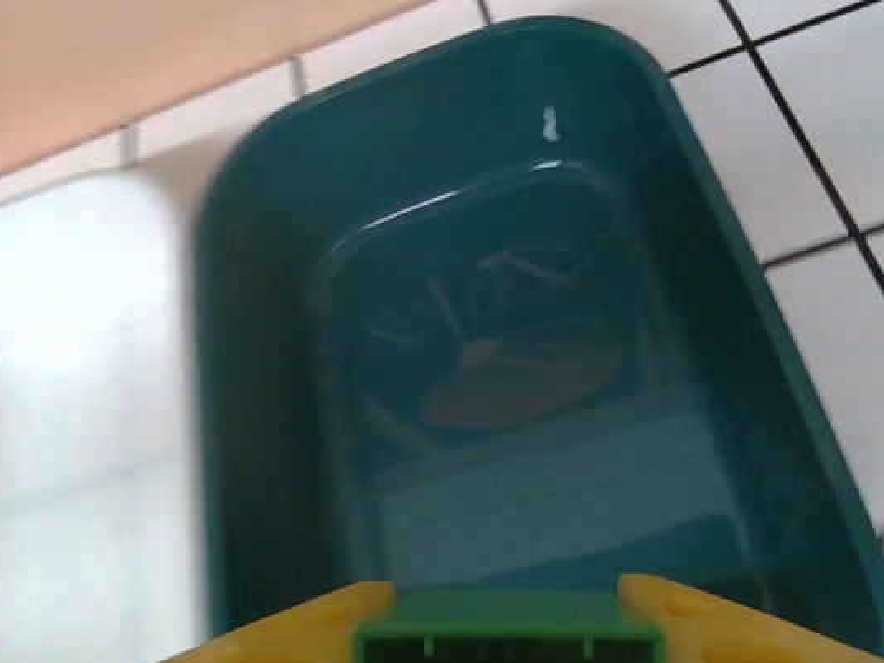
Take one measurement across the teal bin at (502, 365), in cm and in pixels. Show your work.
Actual size: about 17.5 cm
Edge pixels: (199, 317), (792, 343)
Apparent size = sqrt((792 - 199)^2 + (343 - 317)^2) = 594 px
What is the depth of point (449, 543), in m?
0.23
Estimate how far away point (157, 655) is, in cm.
23.9
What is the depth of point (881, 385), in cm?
21.4
